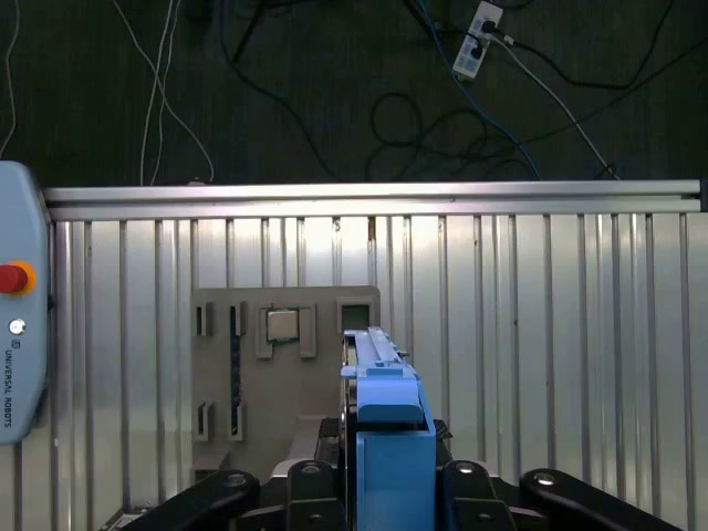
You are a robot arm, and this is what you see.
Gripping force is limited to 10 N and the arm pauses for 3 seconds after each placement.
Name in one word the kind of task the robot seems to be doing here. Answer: Assembly
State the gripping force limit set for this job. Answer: 10 N
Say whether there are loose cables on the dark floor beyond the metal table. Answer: Yes, several cables
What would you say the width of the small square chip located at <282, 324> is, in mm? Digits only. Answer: 33
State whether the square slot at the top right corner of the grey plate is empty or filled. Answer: Empty
